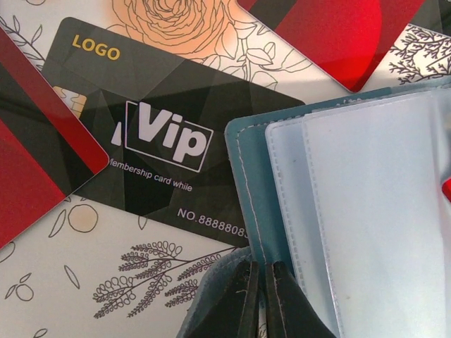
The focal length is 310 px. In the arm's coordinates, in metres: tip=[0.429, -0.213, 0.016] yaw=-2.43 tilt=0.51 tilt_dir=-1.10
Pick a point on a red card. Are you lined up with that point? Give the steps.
Red card: at (48, 156)
Spot straight below the gripper: (263, 278)
Offset right in the image ≈ -0.067 m
Offset up in the image ≈ 0.039 m
Image right, in the arm's axes = (cos(yaw), sin(yaw)) = (cos(-2.43), sin(-2.43)) = (-0.757, -0.653)
Image up, in the arm's axes = (-sin(yaw), cos(yaw)) = (0.653, -0.757)
Move = offset right × image right + offset up × image up = -0.067 × (-0.757, -0.653) + 0.039 × (0.653, -0.757) = (0.076, 0.014) m
Target = tip + move = (0.429, -0.213) + (0.076, 0.014) = (0.505, -0.199) m
Distance to move = √(0.076² + 0.014²) = 0.077 m
Lined up (within 0.02 m)? 0.077 ≥ 0.02, so no
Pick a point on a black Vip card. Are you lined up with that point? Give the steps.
Black Vip card: at (156, 103)
Spot straight below the gripper: (263, 278)
Offset right in the image ≈ -0.034 m
Offset up in the image ≈ 0.056 m
Image right, in the arm's axes = (cos(yaw), sin(yaw)) = (cos(-2.43), sin(-2.43)) = (-0.757, -0.653)
Image up, in the arm's axes = (-sin(yaw), cos(yaw)) = (0.653, -0.757)
Move = offset right × image right + offset up × image up = -0.034 × (-0.757, -0.653) + 0.056 × (0.653, -0.757) = (0.062, -0.020) m
Target = tip + move = (0.429, -0.213) + (0.062, -0.020) = (0.491, -0.233) m
Distance to move = √(0.062² + (-0.020)²) = 0.065 m
Lined up (within 0.02 m)? 0.065 ≥ 0.02, so no
